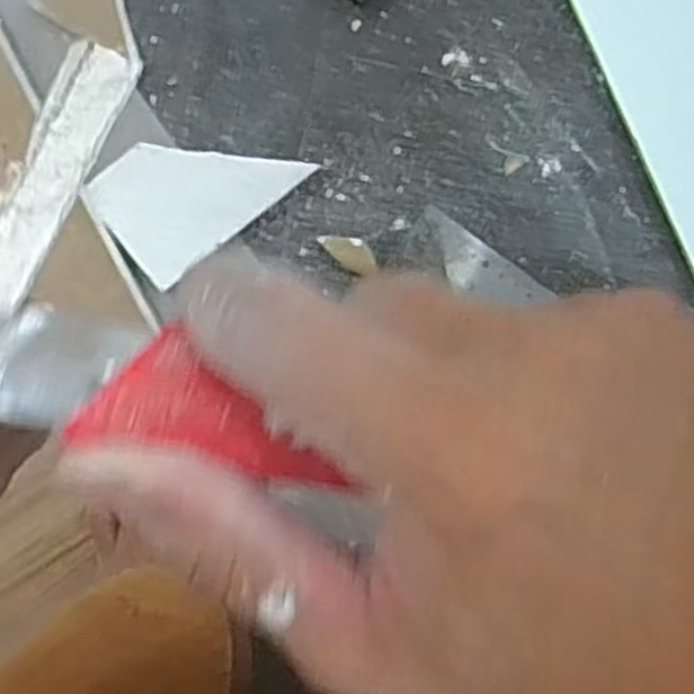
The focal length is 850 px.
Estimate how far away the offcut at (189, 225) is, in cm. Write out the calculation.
Endpoints: (157, 291), (316, 165)
Actual size: about 11.3 cm
Apparent size = sqrt((316 - 157)^2 + (291 - 165)^2) = 203 px
Distance = focal length * actual size / apparent size = 850 * 11.3 / 203 = 47.3 cm
